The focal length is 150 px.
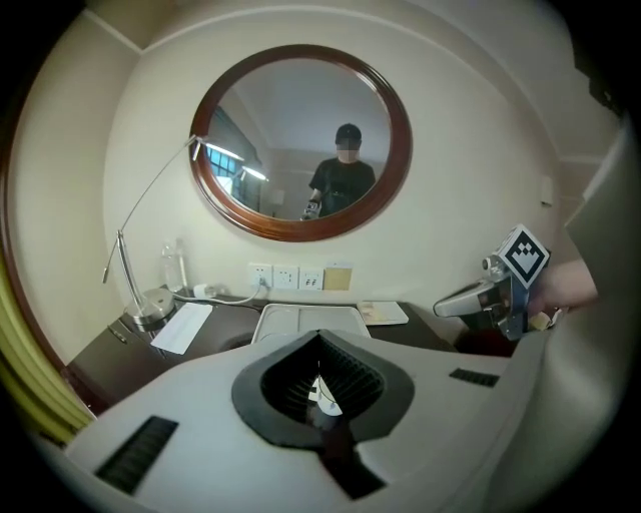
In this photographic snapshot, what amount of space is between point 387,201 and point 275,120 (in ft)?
1.536

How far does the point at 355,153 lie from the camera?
17.54 inches

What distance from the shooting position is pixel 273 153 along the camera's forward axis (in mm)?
427

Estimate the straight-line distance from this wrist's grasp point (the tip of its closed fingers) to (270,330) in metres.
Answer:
0.356

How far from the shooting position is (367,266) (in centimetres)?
56.5

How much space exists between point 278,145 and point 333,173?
0.200 m

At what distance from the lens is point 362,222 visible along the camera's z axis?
0.496 meters

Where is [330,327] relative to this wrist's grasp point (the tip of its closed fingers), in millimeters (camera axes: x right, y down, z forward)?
(27, 176, 328)

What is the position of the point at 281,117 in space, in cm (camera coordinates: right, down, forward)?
(-12.2, -44.9, 39.4)

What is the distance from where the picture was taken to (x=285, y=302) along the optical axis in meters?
0.578

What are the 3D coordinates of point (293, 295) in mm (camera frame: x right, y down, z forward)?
(-97, 165, 574)

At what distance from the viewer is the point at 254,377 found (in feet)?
0.175

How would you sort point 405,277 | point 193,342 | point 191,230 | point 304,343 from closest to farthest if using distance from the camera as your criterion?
point 304,343
point 193,342
point 191,230
point 405,277

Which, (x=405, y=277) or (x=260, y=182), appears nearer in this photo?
(x=260, y=182)

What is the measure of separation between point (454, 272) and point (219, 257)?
1.069 meters

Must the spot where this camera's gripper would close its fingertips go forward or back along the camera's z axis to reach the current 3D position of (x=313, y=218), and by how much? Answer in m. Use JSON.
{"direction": "forward", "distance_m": 0.380}

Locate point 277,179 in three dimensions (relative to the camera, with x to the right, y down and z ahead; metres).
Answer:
(-0.132, -0.237, 0.452)

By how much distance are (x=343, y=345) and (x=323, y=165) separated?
19.70 inches

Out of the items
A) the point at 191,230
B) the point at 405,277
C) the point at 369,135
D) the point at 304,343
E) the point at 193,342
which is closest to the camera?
the point at 304,343

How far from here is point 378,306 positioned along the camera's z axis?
0.556m

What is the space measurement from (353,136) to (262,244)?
1.601 feet

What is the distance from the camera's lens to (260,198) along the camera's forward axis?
1.521 feet

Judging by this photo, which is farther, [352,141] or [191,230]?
[191,230]

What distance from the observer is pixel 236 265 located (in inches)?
20.79

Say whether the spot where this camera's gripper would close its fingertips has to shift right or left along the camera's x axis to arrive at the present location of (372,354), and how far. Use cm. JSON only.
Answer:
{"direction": "right", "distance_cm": 2.1}

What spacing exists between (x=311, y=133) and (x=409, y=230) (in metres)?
0.499

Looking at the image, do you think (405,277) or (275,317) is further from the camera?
(405,277)
